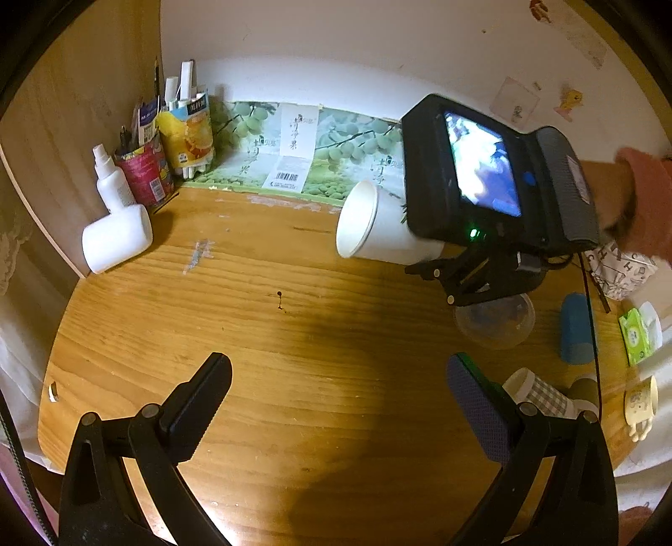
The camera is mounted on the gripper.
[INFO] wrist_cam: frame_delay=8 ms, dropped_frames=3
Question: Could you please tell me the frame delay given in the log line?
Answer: 8 ms

Question: does the point at x=404, y=96 exceed 0.4 m in distance from the camera
(Y/N)
Answer: N.

Question: Tell me the distance between the camera and the white bottle seen at x=116, y=235.
Answer: 0.210 m.

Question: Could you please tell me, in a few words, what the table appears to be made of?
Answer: Light brown wood

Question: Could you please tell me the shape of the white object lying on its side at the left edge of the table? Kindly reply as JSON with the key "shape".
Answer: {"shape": "cylinder"}

Question: Which has the larger depth value, the wooden table seen at x=294, y=336 or the green grape-print box seen at x=294, y=147?
Answer: The green grape-print box.

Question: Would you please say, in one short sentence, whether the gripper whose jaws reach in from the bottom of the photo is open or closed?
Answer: The gripper is open.

